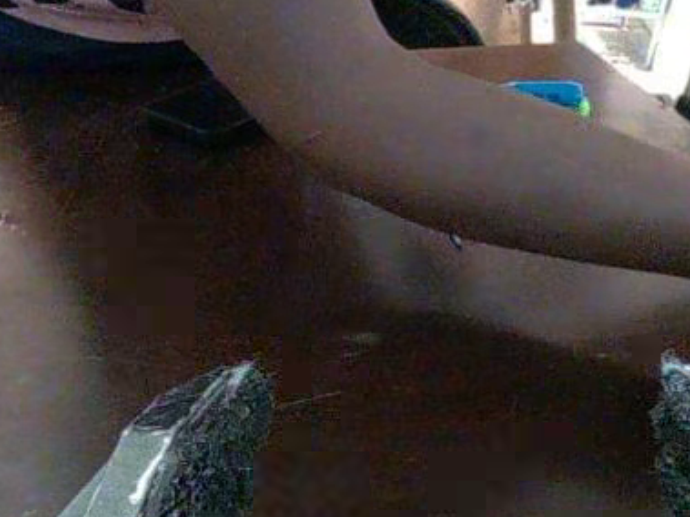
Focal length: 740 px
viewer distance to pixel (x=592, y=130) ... 0.313 m.
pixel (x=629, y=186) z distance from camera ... 0.300 m.
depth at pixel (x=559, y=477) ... 0.277 m.
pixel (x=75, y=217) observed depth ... 0.448 m.
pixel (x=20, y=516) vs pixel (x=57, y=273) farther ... Pixel (x=57, y=273).
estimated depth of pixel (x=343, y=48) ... 0.321 m.
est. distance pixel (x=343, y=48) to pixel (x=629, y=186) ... 0.133 m.
